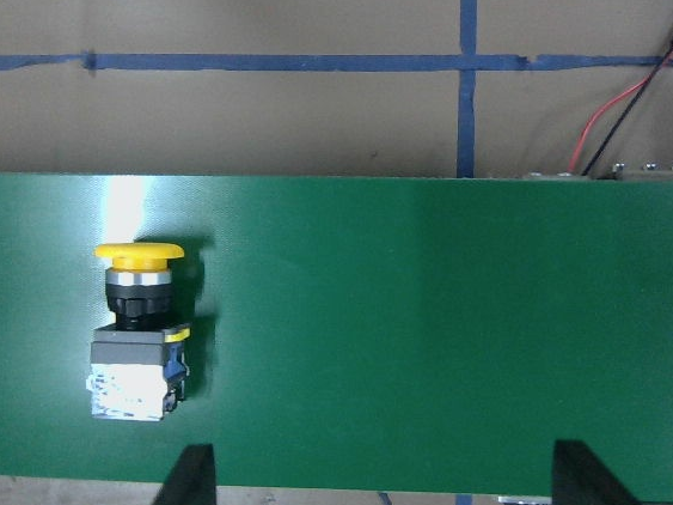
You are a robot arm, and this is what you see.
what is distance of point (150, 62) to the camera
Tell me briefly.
About 34.7 centimeters from the camera.
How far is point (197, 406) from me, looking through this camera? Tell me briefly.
It's 27.0 centimeters away.
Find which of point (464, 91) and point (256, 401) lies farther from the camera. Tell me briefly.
I'd go with point (464, 91).
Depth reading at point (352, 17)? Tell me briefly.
Looks like 34.2 centimeters.
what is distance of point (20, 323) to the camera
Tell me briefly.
Looks like 27.7 centimeters.
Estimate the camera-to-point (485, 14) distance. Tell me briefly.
Depth: 33.8 centimeters.
